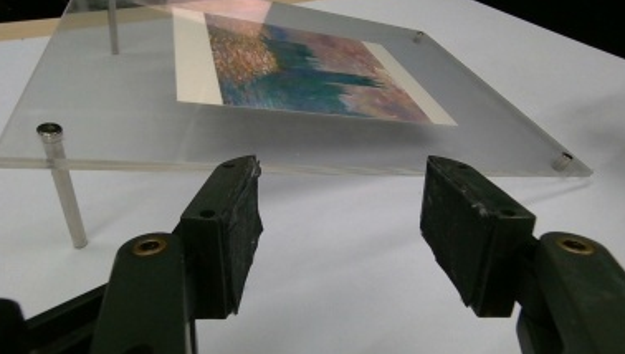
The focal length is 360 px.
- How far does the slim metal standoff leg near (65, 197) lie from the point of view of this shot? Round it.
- About 0.15 metres.
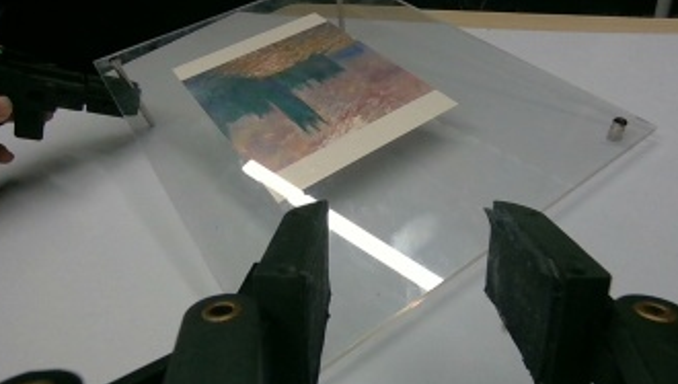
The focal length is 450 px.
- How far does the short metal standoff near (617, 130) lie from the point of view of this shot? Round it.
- About 0.26 metres.
